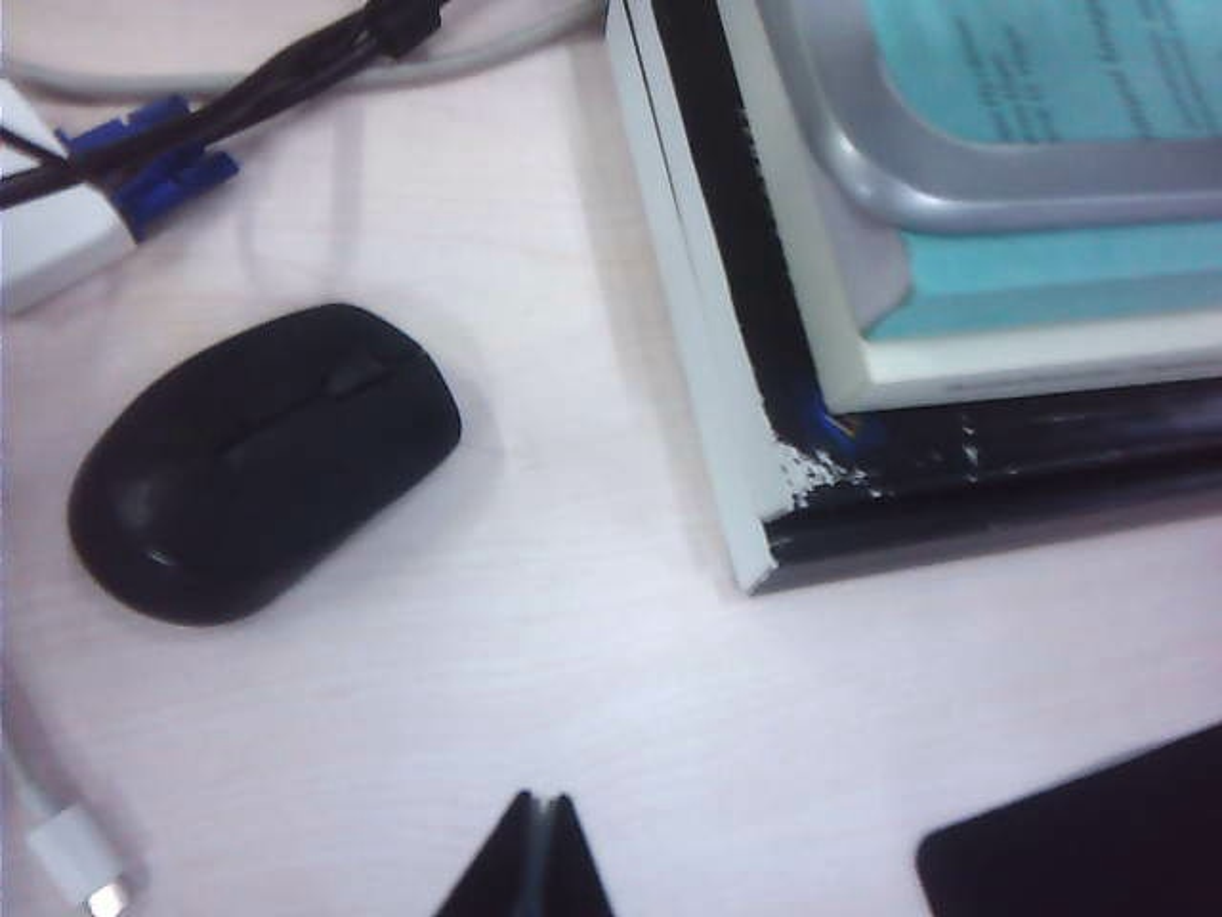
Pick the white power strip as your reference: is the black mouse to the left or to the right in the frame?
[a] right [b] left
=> a
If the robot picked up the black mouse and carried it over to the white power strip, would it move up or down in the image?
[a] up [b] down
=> a
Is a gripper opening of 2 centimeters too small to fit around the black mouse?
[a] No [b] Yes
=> b
